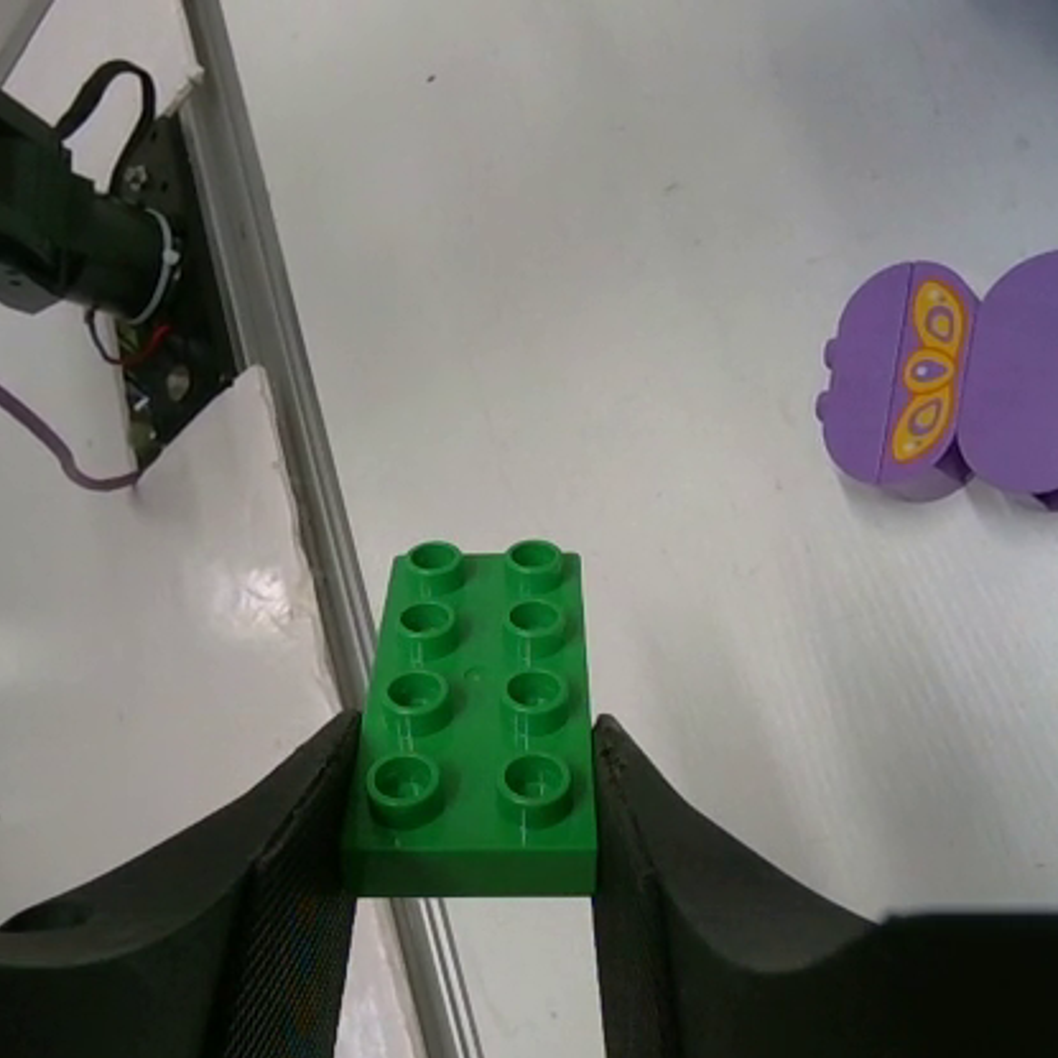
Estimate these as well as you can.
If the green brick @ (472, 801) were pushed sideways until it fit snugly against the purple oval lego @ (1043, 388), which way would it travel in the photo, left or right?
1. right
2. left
1
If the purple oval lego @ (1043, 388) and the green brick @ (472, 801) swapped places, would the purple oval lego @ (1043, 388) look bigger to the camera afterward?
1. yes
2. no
1
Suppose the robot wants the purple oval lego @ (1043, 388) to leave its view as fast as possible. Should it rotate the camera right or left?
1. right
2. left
2
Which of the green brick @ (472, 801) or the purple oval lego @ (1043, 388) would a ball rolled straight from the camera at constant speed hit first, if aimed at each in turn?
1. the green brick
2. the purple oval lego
1
